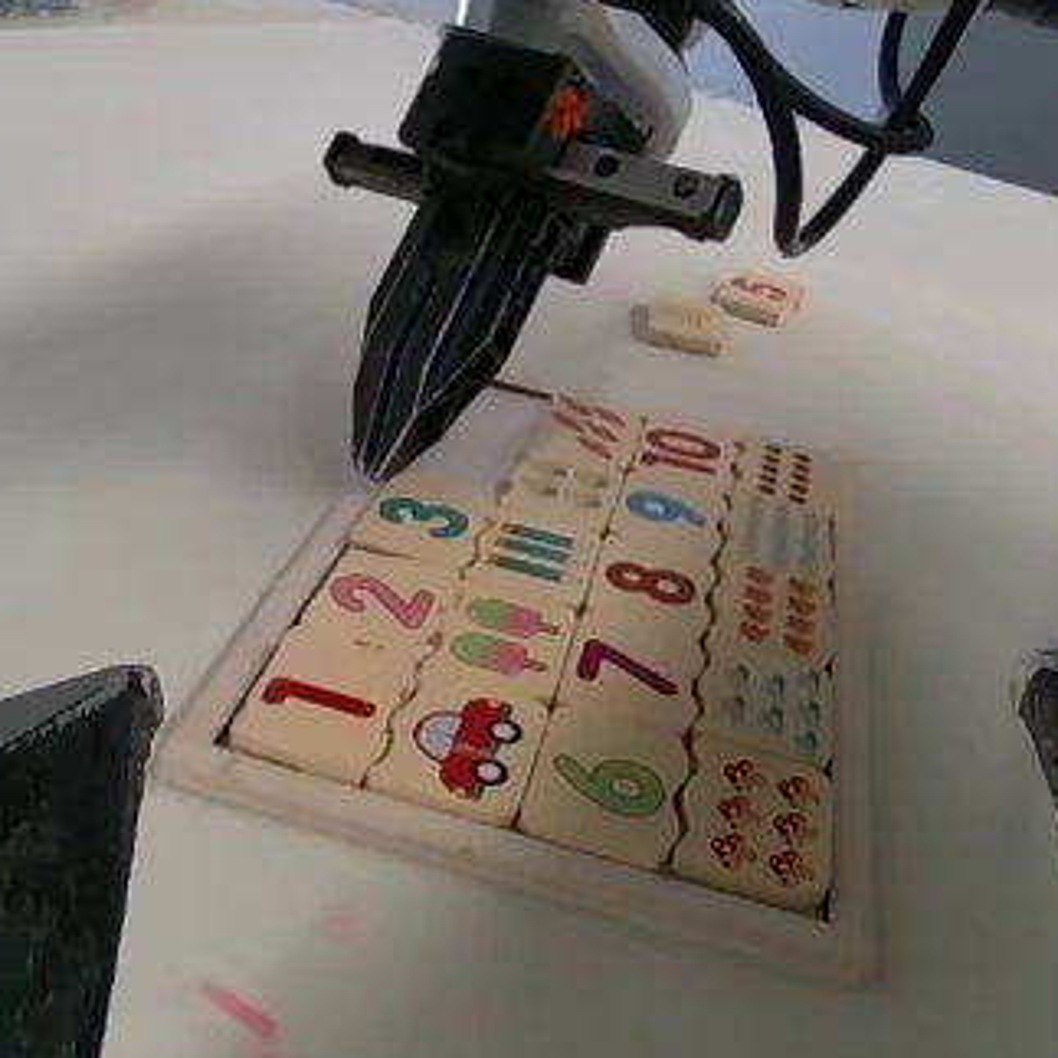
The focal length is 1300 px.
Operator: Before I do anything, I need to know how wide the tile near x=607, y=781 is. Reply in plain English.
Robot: Just about 0.028 m.
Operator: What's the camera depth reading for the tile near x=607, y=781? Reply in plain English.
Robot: I'd estimate 0.255 m.
